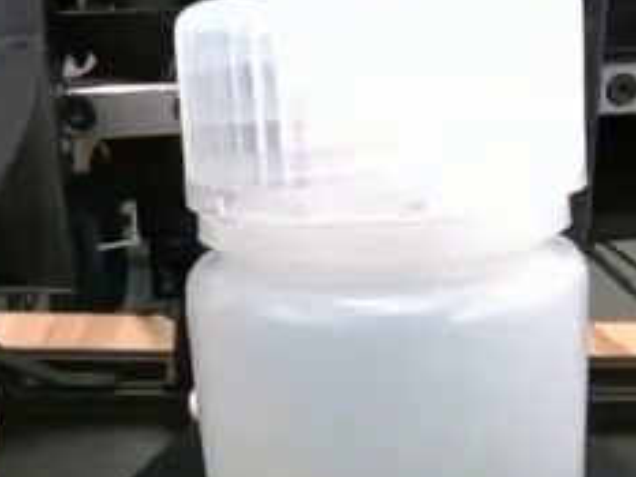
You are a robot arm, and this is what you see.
distance from the surface at (487, 418) to the surface at (241, 404) is roughly 20 mm
The image puts the surface at (241, 121) at a depth of 70 mm.
From where the picture was taken, the surface at (358, 470) is about 71 mm away.
Going straight from the surface at (241, 121) to the surface at (358, 470) covers 30 mm.
The distance of the surface at (618, 211) from the surface at (555, 126) is about 110 mm.
Looking through the camera, the surface at (487, 418) is about 71 mm away.
The distance between the camera and the surface at (358, 203) comes out to 67 mm.
The z-distance from the camera to the surface at (241, 404) is 74 mm.
